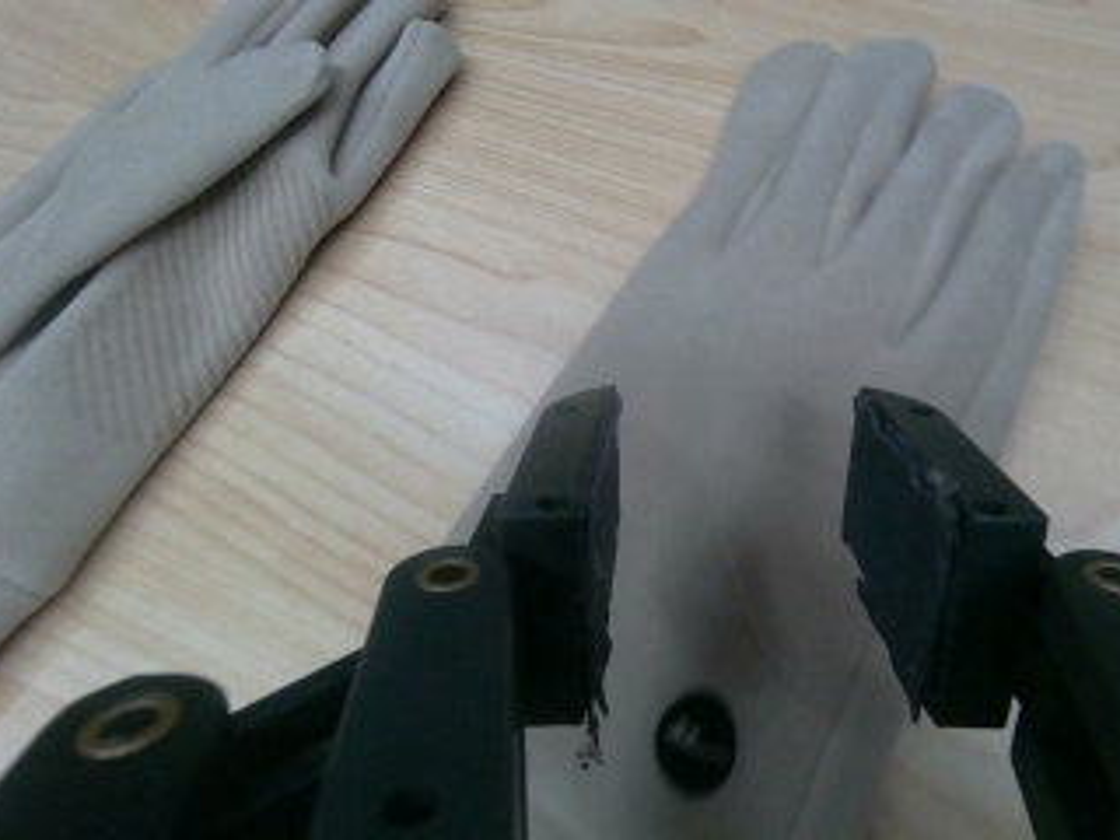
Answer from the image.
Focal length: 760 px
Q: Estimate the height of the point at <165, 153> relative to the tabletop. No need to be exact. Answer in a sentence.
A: It's 1 inch up.
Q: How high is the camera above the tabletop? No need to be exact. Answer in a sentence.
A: The camera is at 6 inches.
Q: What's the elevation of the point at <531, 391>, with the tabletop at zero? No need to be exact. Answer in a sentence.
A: Its height is 0 inches.
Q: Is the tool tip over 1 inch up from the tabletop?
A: Yes.
